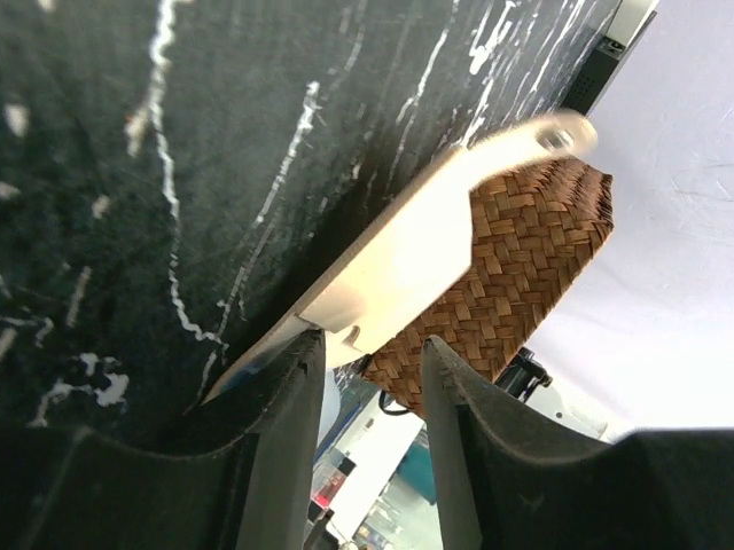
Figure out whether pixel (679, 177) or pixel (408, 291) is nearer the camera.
pixel (408, 291)
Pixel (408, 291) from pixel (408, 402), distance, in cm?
20.6
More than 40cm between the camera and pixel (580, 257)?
nope
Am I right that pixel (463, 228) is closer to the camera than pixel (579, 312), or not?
yep
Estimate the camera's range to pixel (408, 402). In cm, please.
35.7
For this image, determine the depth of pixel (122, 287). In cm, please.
6.8
